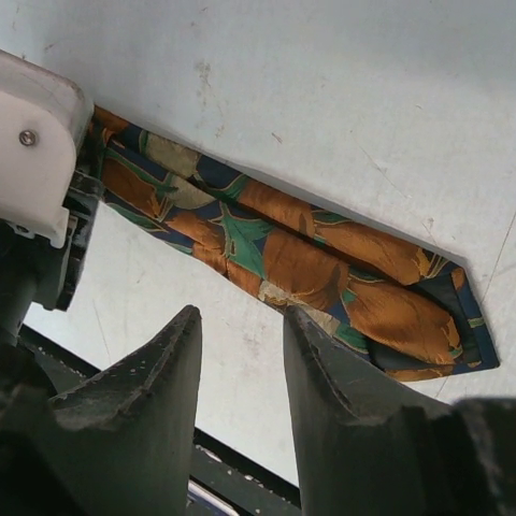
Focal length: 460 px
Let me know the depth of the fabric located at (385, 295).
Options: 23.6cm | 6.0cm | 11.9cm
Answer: 23.6cm
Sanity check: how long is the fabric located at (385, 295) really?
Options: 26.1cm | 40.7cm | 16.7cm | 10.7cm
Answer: 26.1cm
